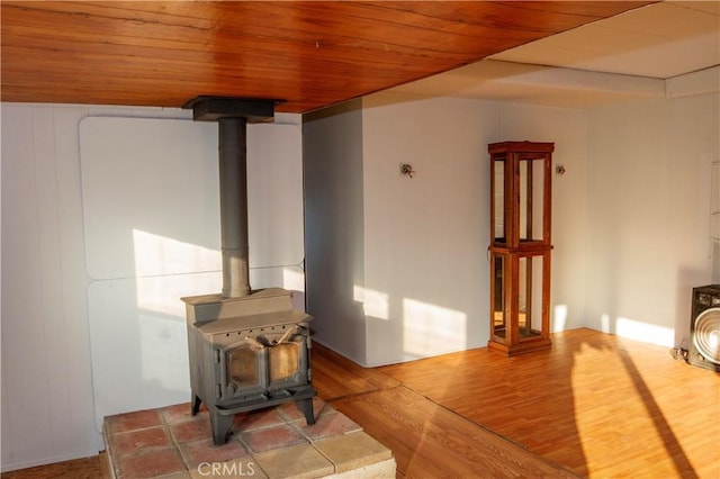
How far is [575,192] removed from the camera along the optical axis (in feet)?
19.9

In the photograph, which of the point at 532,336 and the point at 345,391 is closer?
the point at 345,391

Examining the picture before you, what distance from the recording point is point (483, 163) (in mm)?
5352

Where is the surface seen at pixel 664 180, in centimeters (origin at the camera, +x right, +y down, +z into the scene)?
(277, -54, 538)

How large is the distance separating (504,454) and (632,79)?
11.7 feet

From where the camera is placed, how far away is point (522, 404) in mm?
3986

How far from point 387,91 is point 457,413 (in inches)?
97.3

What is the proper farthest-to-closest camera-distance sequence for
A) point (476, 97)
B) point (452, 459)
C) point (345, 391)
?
point (476, 97), point (345, 391), point (452, 459)

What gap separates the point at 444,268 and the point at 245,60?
130 inches

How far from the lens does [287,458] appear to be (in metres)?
2.77

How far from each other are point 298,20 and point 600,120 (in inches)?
194

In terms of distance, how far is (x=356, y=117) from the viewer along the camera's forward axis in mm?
4828

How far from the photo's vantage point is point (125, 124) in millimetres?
3350

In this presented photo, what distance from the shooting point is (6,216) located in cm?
309

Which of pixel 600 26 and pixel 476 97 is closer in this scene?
pixel 600 26

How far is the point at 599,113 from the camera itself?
5930 millimetres

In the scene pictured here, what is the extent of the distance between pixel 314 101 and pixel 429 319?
2442 millimetres

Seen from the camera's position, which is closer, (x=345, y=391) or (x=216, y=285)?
(x=216, y=285)

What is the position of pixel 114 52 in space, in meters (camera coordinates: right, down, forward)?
(-0.88, -0.67, 2.12)

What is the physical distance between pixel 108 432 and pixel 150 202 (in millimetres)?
1272

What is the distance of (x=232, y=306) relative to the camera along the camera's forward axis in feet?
10.5

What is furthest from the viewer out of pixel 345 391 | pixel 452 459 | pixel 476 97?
pixel 476 97

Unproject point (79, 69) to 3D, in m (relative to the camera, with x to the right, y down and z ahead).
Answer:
(-1.13, -0.69, 2.38)
